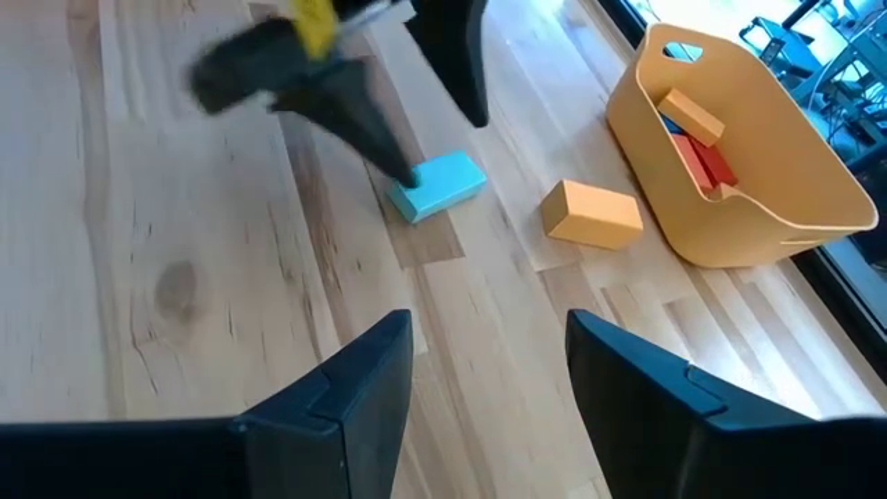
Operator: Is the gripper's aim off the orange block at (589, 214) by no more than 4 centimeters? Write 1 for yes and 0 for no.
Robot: 0
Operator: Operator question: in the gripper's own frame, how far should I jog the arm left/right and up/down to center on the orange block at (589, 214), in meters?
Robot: To line the gripper up with the orange block at (589, 214) in its own frame, it should move 0.078 meters to the right and 0.025 meters down.
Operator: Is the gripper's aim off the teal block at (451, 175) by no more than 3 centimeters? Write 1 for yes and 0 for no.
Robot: 1
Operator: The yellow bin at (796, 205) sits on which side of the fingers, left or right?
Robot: The yellow bin at (796, 205) lies to the gripper's right.
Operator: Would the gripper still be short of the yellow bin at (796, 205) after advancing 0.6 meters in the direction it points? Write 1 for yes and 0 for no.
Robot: 0
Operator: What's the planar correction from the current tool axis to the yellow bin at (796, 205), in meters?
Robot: The alignment correction needed for the yellow bin at (796, 205) in the tool frame is 0.274 meters to the right and 0.039 meters down.
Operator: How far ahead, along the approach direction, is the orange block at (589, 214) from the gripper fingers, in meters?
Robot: The axial distance from the jaws to the orange block at (589, 214) is 0.187 meters.
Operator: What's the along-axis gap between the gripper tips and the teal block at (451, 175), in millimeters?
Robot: The gripper's remaining advance to be level with the teal block at (451, 175) is 188 millimeters.
